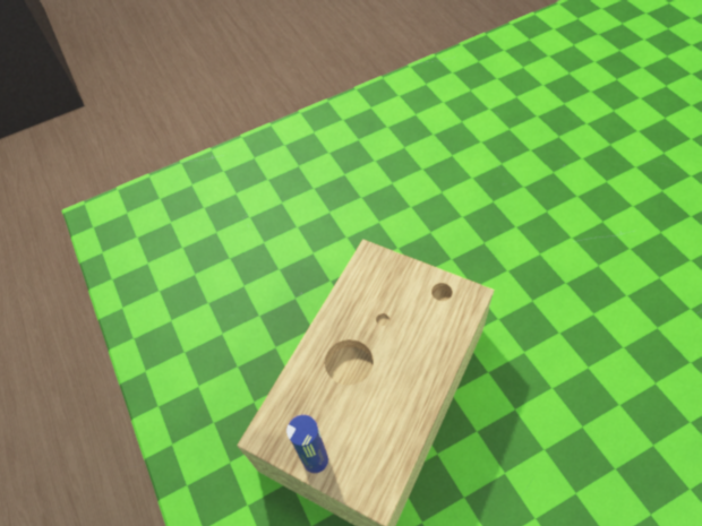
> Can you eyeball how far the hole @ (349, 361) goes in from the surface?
1.2 centimetres
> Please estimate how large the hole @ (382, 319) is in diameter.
1.0 centimetres
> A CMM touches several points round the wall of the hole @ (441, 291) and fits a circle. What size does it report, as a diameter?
1.5 centimetres
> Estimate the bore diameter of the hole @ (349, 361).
3.3 centimetres
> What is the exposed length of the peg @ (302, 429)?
6.0 centimetres
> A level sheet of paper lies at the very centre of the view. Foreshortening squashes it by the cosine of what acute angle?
33 deg
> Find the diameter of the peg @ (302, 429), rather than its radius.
1.6 centimetres
